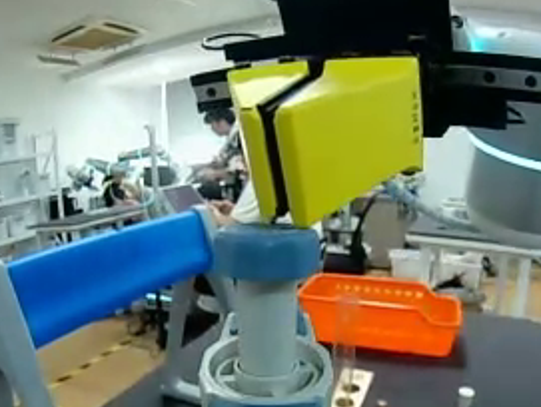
[INFO] distant one of the point at 250,6, the point at 480,372: The point at 250,6.
[INFO] real distance the point at 250,6 to the point at 114,124: 3.13 m.
[INFO] estimated 3D distance, the point at 22,90 to the point at 480,372: 5.53 m.
[INFO] the point at 22,90 camera depth: 4.57 m.
